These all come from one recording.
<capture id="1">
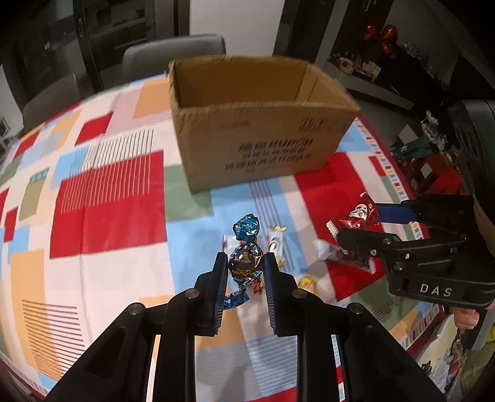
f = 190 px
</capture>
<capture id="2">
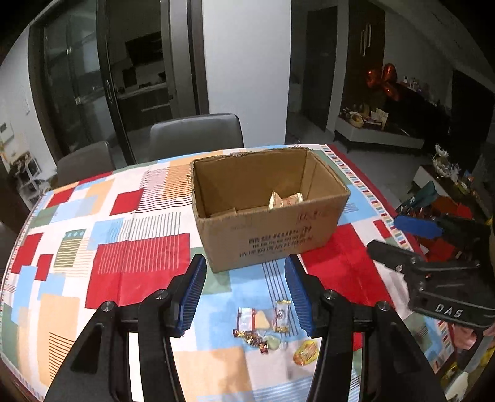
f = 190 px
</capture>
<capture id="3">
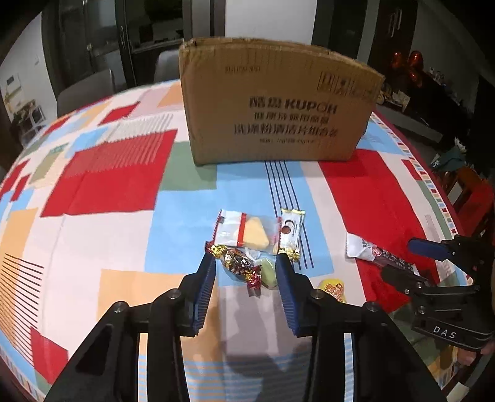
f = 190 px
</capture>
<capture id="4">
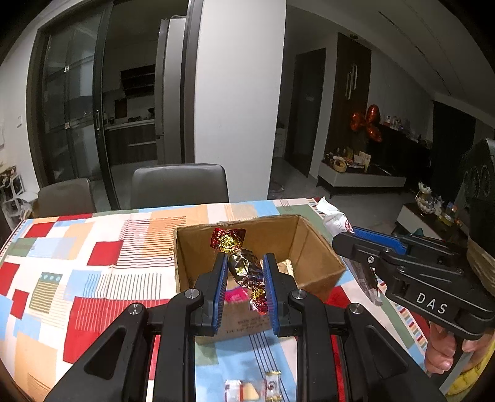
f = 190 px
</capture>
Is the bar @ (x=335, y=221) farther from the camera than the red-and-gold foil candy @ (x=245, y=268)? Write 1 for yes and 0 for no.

1

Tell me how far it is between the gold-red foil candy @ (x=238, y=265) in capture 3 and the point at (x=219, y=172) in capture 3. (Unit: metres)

Around 0.128 m

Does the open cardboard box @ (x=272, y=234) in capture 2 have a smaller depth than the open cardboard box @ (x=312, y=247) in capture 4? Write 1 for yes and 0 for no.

1

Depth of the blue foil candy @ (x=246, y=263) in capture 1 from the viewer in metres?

Around 0.112 m

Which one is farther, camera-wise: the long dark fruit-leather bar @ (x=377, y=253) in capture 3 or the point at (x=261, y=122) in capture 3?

The point at (x=261, y=122) in capture 3

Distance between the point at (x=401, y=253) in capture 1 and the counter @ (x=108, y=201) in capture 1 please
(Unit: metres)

Around 0.369 m

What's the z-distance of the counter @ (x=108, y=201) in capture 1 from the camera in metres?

Around 0.259 m

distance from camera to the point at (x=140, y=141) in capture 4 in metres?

Around 2.745 m

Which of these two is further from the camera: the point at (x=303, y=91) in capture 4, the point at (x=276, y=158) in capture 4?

The point at (x=276, y=158) in capture 4

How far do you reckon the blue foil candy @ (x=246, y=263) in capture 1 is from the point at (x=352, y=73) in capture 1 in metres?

Around 2.497 m

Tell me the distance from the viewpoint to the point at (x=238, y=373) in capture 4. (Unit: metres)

Around 0.223 m

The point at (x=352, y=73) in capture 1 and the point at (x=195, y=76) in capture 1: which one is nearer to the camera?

The point at (x=195, y=76) in capture 1

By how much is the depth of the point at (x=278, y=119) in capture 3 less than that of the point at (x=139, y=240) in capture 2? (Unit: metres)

0.193 m

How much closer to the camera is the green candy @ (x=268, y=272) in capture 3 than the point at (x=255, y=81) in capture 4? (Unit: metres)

0.932 m

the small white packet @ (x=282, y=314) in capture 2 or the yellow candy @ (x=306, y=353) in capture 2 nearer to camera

The yellow candy

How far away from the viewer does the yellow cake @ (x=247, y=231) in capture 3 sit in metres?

Around 0.176 m

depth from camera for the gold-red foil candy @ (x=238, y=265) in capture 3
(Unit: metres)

Around 0.153 m

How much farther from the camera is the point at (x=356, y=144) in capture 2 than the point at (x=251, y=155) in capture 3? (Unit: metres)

2.009 m

